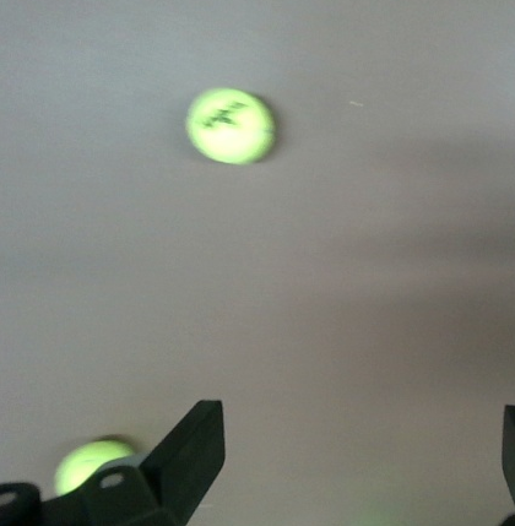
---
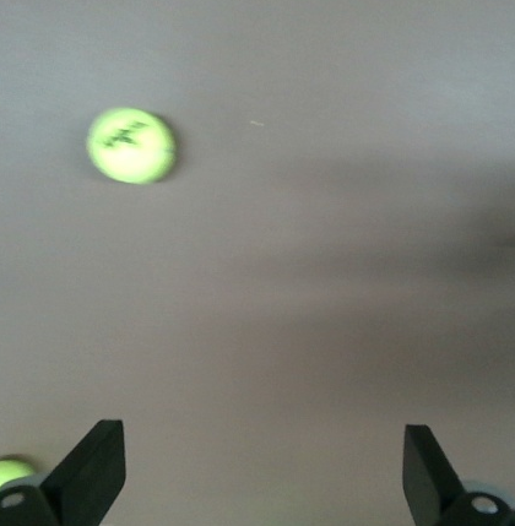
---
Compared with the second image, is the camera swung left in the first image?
yes

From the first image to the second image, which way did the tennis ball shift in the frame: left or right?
left

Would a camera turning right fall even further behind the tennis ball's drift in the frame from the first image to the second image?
yes

